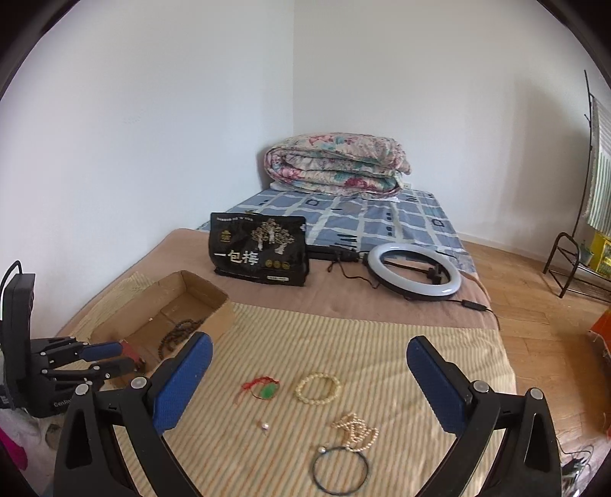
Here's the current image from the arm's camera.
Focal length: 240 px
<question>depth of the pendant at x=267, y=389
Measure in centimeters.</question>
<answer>approx. 30.7 centimeters</answer>
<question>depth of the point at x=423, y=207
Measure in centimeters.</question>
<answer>approx. 111.5 centimeters</answer>
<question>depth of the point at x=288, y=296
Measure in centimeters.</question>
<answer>approx. 49.3 centimeters</answer>
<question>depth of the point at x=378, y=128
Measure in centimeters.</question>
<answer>approx. 132.0 centimeters</answer>
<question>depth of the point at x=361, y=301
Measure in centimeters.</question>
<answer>approx. 47.8 centimeters</answer>
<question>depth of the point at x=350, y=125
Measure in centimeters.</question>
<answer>approx. 136.4 centimeters</answer>
